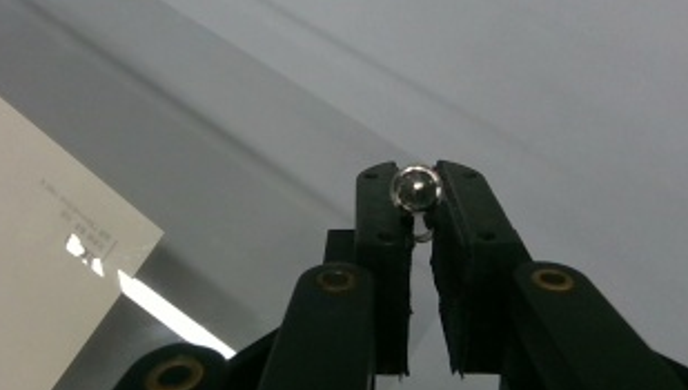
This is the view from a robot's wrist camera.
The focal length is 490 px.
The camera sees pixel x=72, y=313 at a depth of 0.188 m.
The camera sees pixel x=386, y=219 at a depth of 0.084 m.
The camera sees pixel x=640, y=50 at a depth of 0.200 m.
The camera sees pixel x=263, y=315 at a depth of 0.183 m.
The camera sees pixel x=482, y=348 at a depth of 0.076 m.
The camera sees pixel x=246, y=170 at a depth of 0.200 m.
